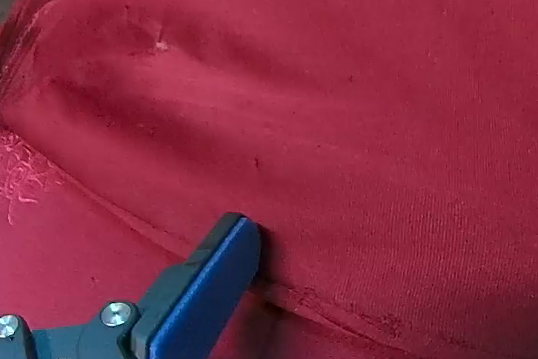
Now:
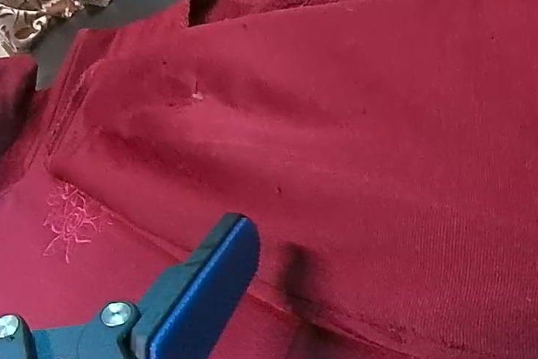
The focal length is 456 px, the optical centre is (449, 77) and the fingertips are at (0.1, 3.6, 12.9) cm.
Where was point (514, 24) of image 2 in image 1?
[515, 3]
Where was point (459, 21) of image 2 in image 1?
out of view
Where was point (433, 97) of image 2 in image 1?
[426, 67]
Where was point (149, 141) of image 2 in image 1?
[107, 93]
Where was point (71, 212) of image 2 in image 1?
[15, 166]
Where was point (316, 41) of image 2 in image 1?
out of view
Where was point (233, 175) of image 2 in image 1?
[204, 141]
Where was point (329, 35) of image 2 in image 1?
out of view
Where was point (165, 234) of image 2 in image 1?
[124, 203]
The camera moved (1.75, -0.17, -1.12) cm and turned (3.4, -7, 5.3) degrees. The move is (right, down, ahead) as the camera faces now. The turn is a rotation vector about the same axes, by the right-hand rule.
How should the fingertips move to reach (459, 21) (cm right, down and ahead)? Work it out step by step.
Same point in image 1: out of view, so can't triangulate
Estimated depth ≈ 16.4 cm
Right of the camera = (x − centre x) × depth ÷ focal length = (459 − 449) × 16.4 ÷ 456 = 0.4 cm
Down from the camera = (y − centre y) × depth ÷ focal length = (21 − 77) × 16.4 ÷ 456 = -2.0 cm
From the fingertips = (right, down, depth) − fingertips = (0.4, -2.0, 16.4) − (0.1, 3.6, 12.9) = (0.3, -5.6, 3.5) cm
Between the fingers? no
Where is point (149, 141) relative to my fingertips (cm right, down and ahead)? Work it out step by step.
Same point in image 1: (107, 93)
Lens distortion: too large to triangulate
Estimated depth ≈ 17.7 cm
Right of the camera ≈ -13.9 cm
Down from the camera ≈ 3.0 cm
From the fingertips = (right, down, depth) − fingertips = (-13.9, 3.0, 17.7) − (0.1, 3.6, 12.9) = (-14.0, -0.6, 4.8) cm
Between the fingers? no
